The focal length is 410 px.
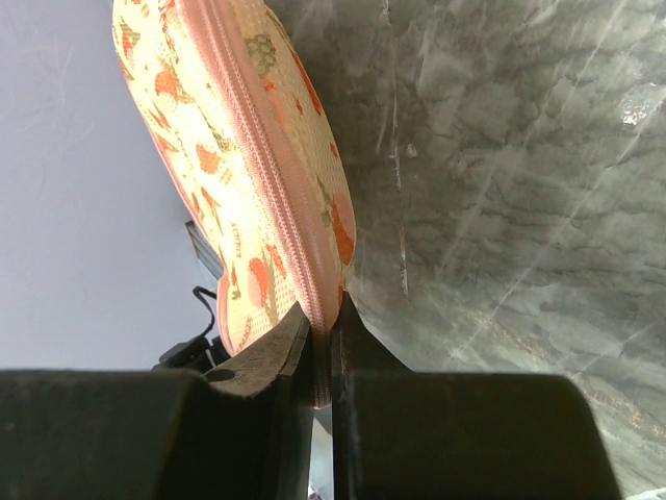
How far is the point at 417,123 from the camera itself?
157 mm

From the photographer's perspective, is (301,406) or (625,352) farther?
(625,352)

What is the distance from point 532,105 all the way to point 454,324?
10.8cm

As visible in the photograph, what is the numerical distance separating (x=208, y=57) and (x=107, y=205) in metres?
0.61

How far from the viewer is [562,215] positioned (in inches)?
4.85

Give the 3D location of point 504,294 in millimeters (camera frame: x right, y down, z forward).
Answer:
(63, 18, 158)

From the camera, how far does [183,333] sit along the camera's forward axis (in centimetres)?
77.6

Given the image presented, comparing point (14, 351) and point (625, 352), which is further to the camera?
point (14, 351)

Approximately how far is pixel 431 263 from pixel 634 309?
83 millimetres

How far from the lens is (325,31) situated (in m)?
0.18

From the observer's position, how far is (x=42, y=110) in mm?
528

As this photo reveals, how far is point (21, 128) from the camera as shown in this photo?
1.715 feet

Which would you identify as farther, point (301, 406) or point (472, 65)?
point (472, 65)

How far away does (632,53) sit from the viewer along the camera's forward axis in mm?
92

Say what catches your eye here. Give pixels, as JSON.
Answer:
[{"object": "bag", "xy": [245, 156]}]

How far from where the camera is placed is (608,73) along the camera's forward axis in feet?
0.32

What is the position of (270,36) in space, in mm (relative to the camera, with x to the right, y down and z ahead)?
(-21, -62, 119)
